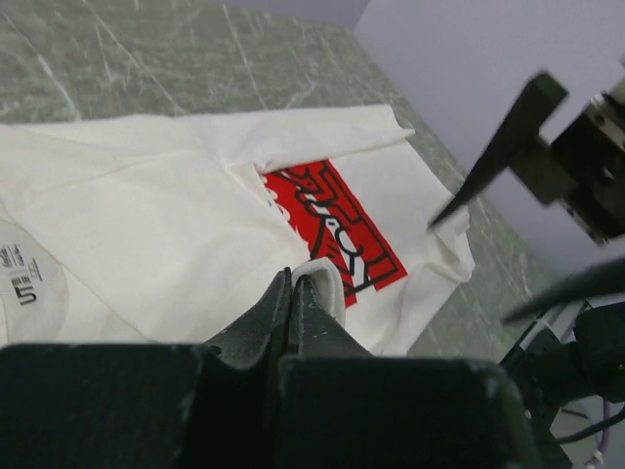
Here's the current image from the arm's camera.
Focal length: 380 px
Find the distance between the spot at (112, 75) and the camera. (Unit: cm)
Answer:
43.0
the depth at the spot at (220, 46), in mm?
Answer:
571
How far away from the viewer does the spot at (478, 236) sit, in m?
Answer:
0.632
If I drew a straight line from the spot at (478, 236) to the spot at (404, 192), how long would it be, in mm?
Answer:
155
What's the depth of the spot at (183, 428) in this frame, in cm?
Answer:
3.5
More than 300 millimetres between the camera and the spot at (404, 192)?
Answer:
Yes.
